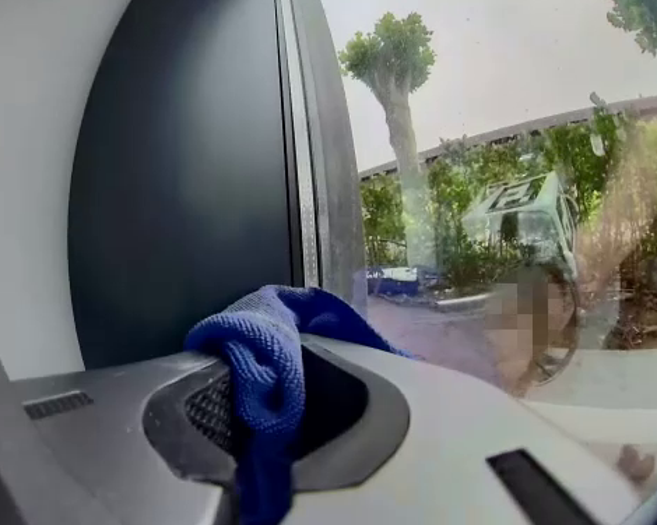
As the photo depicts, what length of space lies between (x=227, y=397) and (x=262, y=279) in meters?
0.07

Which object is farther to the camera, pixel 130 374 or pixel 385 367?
pixel 385 367

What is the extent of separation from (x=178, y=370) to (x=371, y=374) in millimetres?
68

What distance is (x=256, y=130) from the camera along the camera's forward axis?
11.9cm

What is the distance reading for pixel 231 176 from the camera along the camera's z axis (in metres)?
0.11

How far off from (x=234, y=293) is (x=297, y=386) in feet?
0.22

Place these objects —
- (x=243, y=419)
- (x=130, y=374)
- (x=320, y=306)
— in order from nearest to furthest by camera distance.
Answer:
(x=130, y=374) < (x=243, y=419) < (x=320, y=306)

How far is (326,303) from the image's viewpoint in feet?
0.38

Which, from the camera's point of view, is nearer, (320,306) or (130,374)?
(130,374)

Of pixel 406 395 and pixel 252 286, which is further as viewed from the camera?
pixel 252 286

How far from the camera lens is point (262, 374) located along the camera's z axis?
7.4 centimetres

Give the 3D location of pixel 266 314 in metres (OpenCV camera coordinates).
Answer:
(-0.027, 0.024, 0.090)

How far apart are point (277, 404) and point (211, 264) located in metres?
0.08

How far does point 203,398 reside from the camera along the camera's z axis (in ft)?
0.20

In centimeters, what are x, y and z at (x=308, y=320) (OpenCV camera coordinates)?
(-1.0, 3.1, 11.3)

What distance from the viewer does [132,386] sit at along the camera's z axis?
4.3cm

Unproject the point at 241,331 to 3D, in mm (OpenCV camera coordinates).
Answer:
(-33, 28, 76)

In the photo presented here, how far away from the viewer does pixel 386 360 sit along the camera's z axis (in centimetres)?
8.5

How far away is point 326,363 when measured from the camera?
8.3 cm

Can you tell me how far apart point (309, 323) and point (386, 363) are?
0.04m

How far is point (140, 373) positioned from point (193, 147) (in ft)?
0.37

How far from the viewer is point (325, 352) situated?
0.09 m

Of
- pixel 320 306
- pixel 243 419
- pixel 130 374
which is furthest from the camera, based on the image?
pixel 320 306
